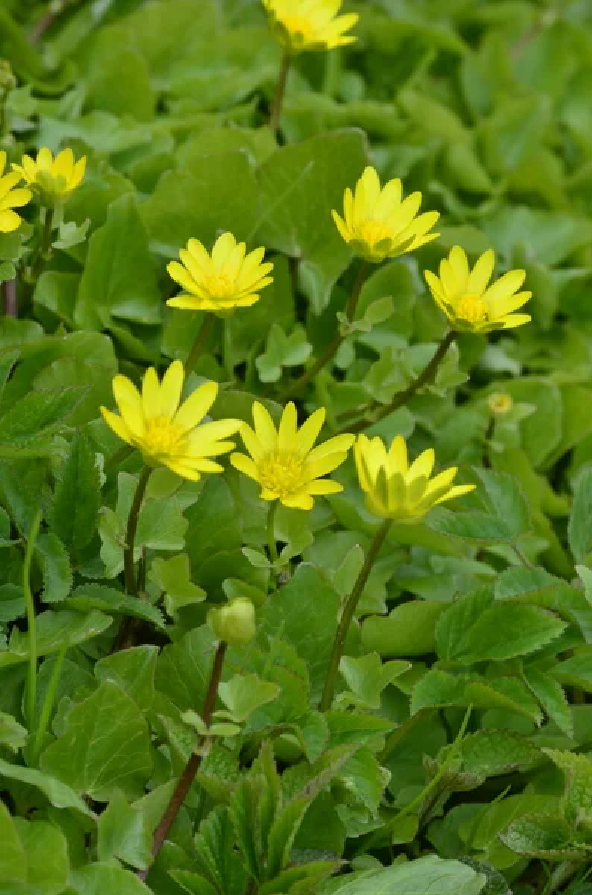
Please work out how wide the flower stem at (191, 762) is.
0.003 m.
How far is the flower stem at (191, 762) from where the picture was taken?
0.453 m.
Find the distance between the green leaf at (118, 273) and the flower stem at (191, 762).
0.207 m.
